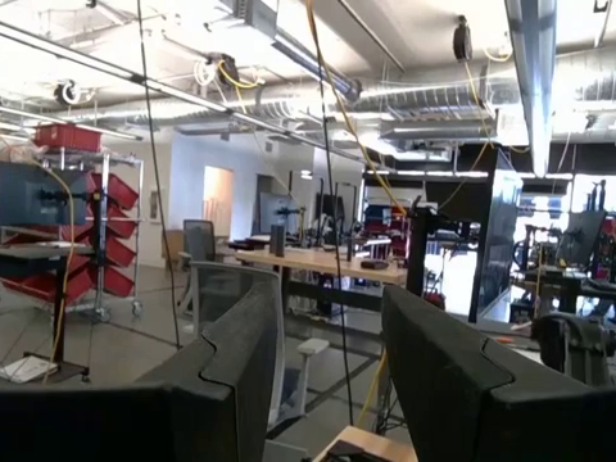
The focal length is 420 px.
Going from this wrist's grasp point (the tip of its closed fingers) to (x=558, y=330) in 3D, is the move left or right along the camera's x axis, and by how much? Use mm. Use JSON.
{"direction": "right", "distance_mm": 290}

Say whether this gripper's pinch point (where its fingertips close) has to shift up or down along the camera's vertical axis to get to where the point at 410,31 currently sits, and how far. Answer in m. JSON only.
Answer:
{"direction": "up", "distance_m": 1.688}

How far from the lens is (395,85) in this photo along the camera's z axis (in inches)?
160.37

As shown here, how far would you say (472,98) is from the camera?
3847 mm

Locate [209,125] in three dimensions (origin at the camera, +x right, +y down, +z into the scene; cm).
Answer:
(-119.2, -128.3, 502.0)

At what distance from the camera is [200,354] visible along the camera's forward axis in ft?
0.221

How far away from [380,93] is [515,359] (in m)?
4.346

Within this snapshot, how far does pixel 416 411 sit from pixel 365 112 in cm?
444.4

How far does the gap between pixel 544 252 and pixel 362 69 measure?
2.442 meters

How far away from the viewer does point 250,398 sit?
0.068 m

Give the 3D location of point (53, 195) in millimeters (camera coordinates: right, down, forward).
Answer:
(-1545, -214, 2470)

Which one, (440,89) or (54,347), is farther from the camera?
(440,89)

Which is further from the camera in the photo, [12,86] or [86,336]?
[12,86]

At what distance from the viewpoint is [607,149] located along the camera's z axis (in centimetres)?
457.2

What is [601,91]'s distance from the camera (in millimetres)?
3336

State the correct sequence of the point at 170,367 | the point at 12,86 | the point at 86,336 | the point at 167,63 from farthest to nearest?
the point at 12,86, the point at 167,63, the point at 86,336, the point at 170,367

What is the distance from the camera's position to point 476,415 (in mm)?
63

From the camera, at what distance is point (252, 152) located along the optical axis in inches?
199.07

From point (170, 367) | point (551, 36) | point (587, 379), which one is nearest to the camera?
point (170, 367)

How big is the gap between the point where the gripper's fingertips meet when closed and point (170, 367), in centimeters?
5.5

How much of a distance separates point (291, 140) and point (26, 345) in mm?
3396

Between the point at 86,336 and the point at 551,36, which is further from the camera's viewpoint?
the point at 86,336

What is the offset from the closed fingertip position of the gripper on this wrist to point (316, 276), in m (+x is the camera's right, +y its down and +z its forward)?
(0.058, 0.352, 3.295)

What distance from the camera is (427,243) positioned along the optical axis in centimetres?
113.0

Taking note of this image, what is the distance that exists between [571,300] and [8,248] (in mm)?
3586

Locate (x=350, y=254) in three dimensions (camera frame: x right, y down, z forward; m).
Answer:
(0.297, 0.165, 2.908)

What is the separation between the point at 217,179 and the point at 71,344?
8.000 ft
